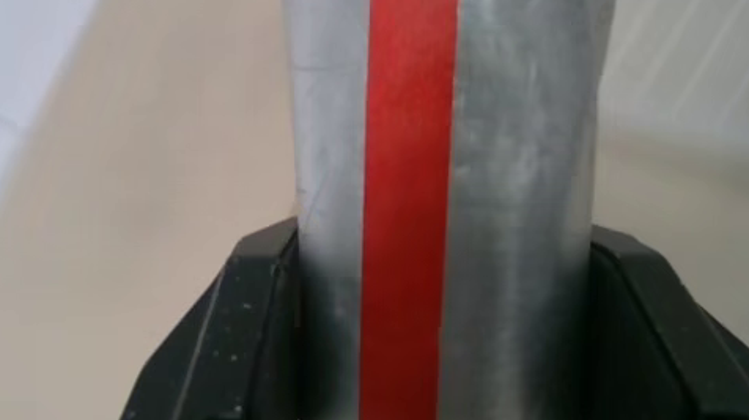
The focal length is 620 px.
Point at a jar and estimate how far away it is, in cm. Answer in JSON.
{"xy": [442, 153], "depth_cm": 6.6}
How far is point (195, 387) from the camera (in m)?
0.062
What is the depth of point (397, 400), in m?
0.073
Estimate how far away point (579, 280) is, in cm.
7.6
